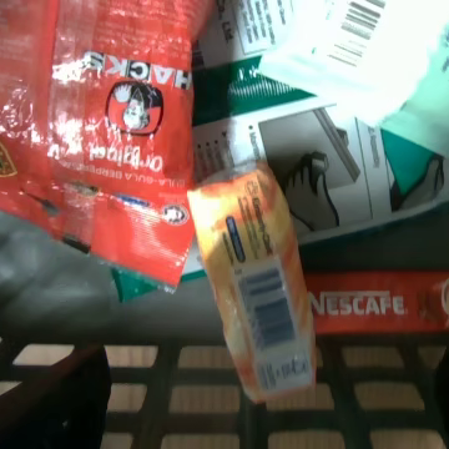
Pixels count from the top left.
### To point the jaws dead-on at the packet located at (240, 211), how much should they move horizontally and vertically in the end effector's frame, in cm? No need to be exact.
left 1 centimeter, up 3 centimeters

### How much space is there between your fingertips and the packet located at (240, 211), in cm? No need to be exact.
4 centimeters

